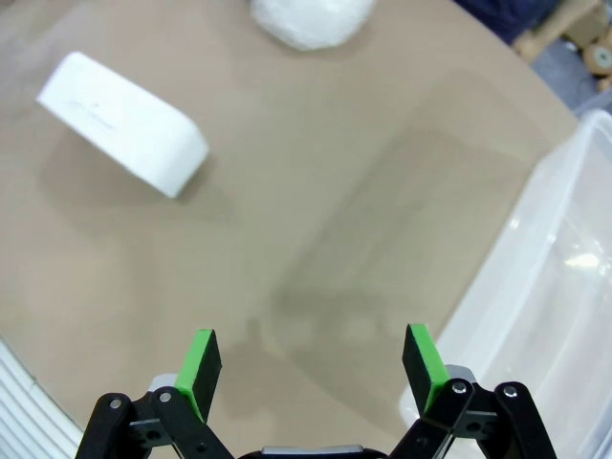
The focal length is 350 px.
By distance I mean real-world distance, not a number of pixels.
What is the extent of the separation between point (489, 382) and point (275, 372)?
193mm

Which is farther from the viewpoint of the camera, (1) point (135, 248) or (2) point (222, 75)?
(2) point (222, 75)

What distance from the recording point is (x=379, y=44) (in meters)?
0.302

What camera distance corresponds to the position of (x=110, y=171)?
0.841 feet

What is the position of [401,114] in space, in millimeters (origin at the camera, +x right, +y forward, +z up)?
(85, 293, 110)

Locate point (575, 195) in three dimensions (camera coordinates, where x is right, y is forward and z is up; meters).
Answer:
(0.303, 0.310, 0.046)

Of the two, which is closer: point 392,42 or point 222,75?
point 222,75

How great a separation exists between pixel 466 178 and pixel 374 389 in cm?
20.1

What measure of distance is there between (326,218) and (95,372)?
23.0 cm

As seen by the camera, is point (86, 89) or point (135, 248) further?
point (135, 248)

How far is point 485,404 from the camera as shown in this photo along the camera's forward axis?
0.089 metres

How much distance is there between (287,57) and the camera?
28.8cm

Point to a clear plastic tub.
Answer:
(545, 287)

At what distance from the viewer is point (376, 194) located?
280 millimetres

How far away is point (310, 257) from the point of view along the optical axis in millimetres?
267

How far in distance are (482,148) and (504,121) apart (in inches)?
1.99

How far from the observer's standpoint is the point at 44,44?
26.2 cm

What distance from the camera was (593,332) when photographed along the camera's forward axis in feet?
0.951
